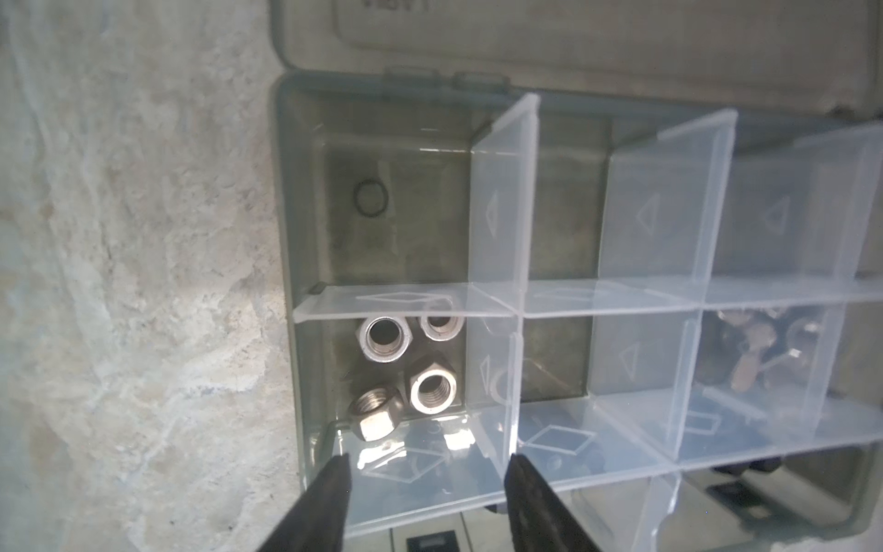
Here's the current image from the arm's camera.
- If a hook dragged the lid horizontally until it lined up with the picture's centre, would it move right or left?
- Left.
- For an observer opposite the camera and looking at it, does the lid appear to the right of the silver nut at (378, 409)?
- No.
